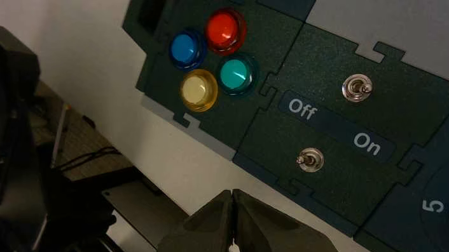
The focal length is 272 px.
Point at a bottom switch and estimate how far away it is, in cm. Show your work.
Pixel: (310, 159)
Edge pixels: (301, 150), (320, 169)
Span in pixels = √((320 - 301)² + (169 - 150)²) = 27 px
Physical span ≈ 1.7 cm
Distance from the camera = focal length · physical span / span in pixels = 272 · 1.7 / 27 = 17.1 cm
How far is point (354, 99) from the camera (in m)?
0.170
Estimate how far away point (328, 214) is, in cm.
18.4
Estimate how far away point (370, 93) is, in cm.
16.7
